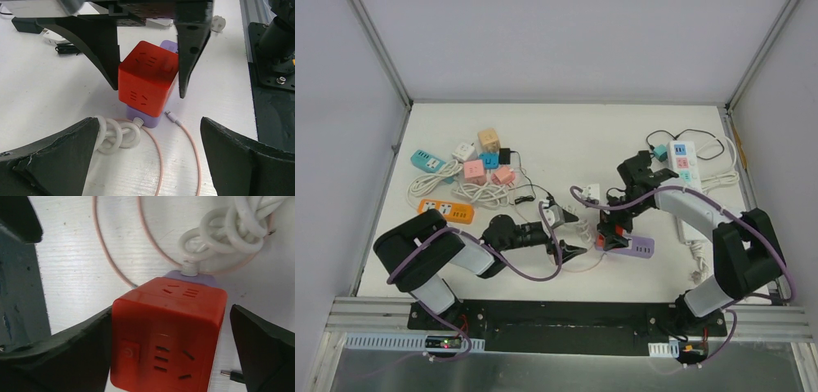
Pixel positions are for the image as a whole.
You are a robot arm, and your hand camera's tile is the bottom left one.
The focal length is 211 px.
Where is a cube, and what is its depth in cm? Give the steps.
Pixel: (165, 336)
Edge pixels: (112, 329), (215, 350)
Apparent size = √((215 - 112)² + (350 - 329)²) = 105 px
True size ≈ 5.8 cm
Distance = focal length × true size / apparent size = 211 × 5.8 / 105 = 11.7 cm
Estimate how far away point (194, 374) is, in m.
0.113
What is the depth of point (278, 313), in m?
0.183
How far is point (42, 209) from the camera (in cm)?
21.0
